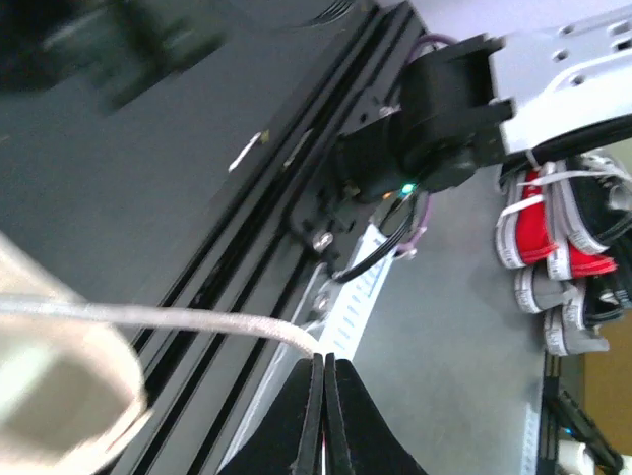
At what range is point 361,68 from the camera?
42.7 centimetres

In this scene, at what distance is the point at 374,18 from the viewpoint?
468 mm

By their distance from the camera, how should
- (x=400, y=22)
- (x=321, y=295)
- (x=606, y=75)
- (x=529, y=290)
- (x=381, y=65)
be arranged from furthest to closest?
(x=529, y=290) → (x=400, y=22) → (x=381, y=65) → (x=321, y=295) → (x=606, y=75)

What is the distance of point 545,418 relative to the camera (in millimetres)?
576

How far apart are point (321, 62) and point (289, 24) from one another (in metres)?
0.044

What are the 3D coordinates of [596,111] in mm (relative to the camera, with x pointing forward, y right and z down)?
(236, 168, -75)

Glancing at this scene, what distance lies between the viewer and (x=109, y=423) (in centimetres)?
18.6

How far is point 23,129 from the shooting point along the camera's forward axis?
20.7 cm

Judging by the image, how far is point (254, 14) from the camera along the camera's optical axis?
335mm

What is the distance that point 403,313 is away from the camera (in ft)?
1.273

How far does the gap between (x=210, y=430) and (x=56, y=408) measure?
8.9 cm

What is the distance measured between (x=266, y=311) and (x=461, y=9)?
48.5cm

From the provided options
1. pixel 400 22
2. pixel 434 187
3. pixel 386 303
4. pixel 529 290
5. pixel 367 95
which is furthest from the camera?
pixel 529 290

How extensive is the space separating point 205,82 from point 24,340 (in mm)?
199

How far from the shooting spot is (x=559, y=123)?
0.245 m

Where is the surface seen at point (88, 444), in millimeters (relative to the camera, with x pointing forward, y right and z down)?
(184, -106, 96)

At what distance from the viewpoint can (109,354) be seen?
0.179 metres

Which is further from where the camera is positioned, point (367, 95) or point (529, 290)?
point (529, 290)

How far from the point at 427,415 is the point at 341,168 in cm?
25.0

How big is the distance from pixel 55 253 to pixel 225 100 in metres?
0.158

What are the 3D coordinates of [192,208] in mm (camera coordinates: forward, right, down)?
(263, -81, -19)

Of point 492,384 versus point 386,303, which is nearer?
point 386,303

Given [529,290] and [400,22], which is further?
[529,290]
